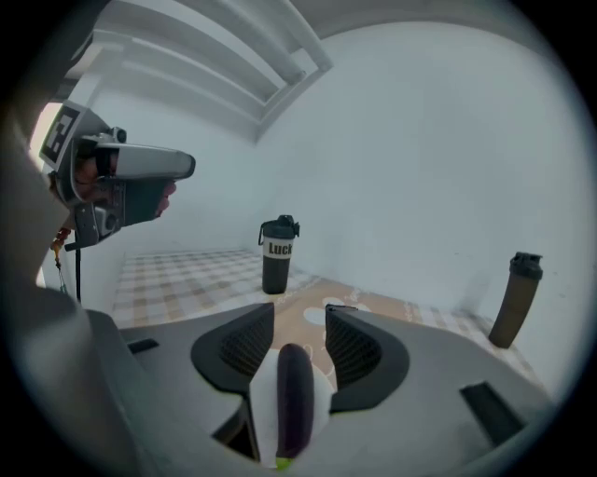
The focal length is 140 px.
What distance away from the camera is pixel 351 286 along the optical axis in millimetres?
460

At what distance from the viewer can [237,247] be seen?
806 mm

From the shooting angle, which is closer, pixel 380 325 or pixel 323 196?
pixel 380 325

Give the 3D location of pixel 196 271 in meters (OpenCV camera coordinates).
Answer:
(-0.347, 0.118, 0.404)

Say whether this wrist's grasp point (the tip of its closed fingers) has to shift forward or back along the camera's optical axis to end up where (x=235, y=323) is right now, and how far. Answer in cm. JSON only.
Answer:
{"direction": "back", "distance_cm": 4.7}

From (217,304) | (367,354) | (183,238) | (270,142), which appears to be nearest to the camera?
(367,354)

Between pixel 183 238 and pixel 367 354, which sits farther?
pixel 183 238

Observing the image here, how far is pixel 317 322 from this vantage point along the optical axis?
0.881 feet

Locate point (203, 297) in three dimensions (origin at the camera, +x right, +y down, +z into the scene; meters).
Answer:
(-0.229, 0.146, 0.283)

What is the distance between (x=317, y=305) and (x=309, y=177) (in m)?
0.496

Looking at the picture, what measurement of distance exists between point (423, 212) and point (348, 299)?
0.356m

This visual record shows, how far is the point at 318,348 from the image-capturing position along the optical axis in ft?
0.657

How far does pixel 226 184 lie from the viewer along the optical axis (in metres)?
0.704

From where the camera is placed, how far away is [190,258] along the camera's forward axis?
0.503m

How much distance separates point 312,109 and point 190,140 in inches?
24.62

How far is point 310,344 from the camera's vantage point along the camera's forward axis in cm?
20.9

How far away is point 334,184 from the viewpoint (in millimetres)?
520

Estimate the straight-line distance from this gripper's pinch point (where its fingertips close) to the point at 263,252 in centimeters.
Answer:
26.3

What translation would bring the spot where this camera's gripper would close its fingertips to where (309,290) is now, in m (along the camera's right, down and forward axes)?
(0.036, 0.110, 0.304)

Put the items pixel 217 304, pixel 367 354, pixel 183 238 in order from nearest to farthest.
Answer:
1. pixel 367 354
2. pixel 217 304
3. pixel 183 238

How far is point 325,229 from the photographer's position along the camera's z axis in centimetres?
54.3

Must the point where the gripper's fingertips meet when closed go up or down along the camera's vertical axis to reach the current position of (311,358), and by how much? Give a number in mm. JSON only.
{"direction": "down", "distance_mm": 139}

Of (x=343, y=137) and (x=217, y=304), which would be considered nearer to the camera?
(x=217, y=304)

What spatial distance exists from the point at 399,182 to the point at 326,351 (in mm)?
511

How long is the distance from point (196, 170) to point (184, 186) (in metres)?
0.101

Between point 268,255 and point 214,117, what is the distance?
0.840 meters

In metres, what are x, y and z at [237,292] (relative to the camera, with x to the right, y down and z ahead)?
(-0.165, 0.147, 0.342)
